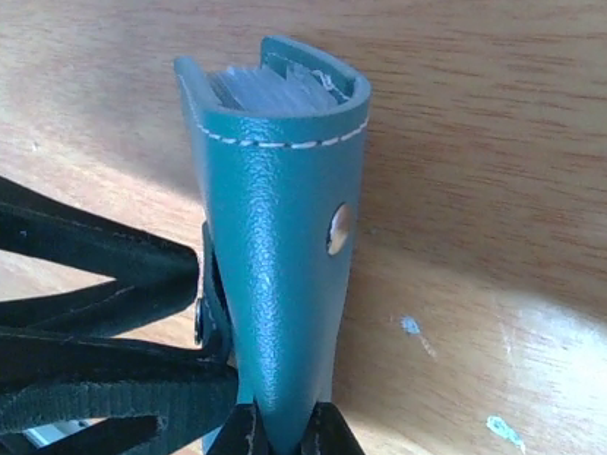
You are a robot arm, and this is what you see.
Let me know the depth of the spot at pixel <46, 293>.
(A) 174 mm (B) 250 mm
=> B
Give me the range from the camera to the spot at pixel <125, 139>.
(A) 183 mm (B) 581 mm (C) 326 mm
=> A
I need to know if the spot at pixel <130, 307> is closer than 90 mm to the camera.
(A) No (B) Yes
=> A
